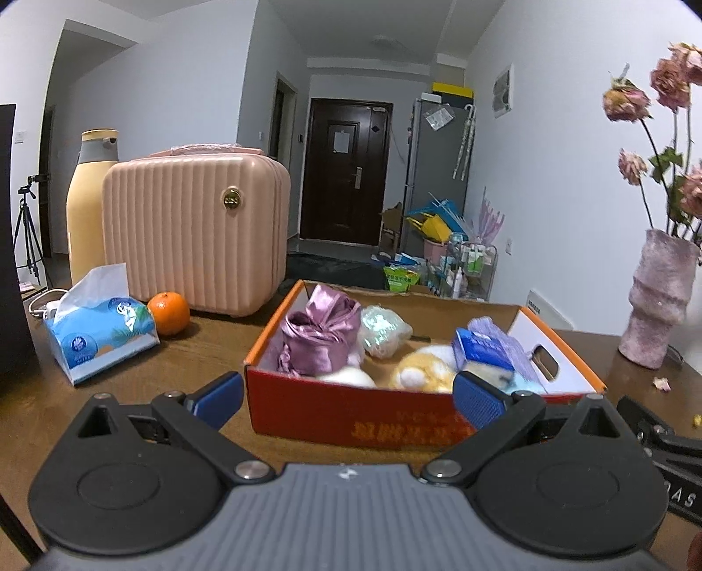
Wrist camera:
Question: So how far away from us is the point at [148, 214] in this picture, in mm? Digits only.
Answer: 408

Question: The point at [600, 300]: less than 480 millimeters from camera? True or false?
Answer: False

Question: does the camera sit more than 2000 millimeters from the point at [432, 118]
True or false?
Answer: True

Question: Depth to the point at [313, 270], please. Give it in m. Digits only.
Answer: 1.29

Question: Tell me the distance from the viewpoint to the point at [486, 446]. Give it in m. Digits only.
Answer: 0.07

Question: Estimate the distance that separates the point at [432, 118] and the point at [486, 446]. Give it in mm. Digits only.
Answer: 3054

